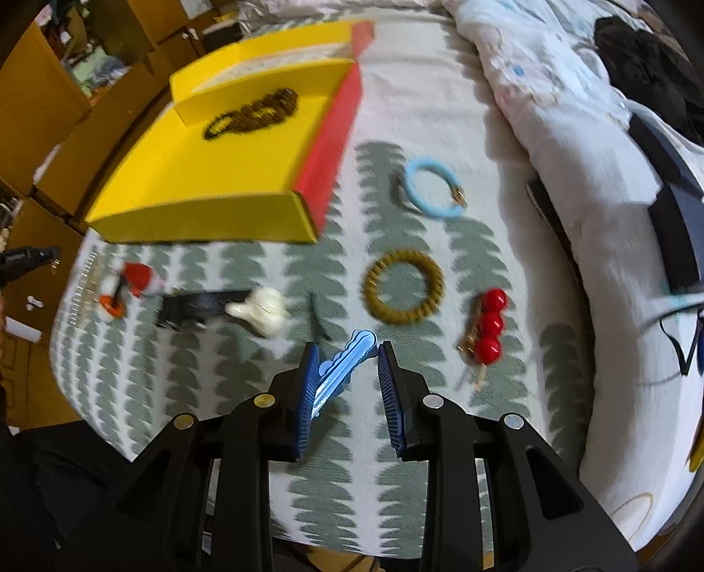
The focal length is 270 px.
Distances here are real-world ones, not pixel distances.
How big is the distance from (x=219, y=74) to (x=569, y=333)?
0.68 meters

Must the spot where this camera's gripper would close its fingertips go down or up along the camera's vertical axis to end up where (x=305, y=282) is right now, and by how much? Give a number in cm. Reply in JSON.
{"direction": "up", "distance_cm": 3.7}

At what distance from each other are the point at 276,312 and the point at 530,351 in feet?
0.61

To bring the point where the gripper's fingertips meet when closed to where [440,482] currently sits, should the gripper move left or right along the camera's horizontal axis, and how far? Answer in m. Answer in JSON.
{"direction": "right", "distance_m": 0.020}

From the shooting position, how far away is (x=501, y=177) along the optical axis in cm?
22.9

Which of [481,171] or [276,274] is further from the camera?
[481,171]

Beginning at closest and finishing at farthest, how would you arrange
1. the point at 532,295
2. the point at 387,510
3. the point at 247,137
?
the point at 387,510 < the point at 532,295 < the point at 247,137

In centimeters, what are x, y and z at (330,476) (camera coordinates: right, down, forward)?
(-1.2, 13.2, 15.2)

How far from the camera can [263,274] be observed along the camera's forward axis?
0.21 meters

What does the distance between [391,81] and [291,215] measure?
288 mm

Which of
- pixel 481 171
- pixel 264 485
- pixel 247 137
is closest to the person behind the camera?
pixel 264 485

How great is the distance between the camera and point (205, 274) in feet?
0.75

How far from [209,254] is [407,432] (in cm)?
23.1

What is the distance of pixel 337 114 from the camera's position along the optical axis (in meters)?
0.21

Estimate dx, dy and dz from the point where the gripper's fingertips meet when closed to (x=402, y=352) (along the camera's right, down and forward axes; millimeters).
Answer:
(36, 10, 47)

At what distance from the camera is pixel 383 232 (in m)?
0.21

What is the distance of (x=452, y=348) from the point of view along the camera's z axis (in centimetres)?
17.2

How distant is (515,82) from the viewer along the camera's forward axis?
0.22 meters

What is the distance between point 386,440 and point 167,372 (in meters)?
0.20

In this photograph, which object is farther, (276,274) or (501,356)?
(276,274)

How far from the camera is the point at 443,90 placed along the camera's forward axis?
0.29 metres

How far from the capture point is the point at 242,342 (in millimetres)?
201

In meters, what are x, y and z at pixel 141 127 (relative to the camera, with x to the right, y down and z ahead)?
(-0.915, -0.689, 0.795)

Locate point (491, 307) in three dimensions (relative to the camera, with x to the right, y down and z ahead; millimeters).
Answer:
(99, 17, 169)

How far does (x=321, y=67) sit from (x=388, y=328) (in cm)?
33.6

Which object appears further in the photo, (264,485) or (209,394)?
(209,394)

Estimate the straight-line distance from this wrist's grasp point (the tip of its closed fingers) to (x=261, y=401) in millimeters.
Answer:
60
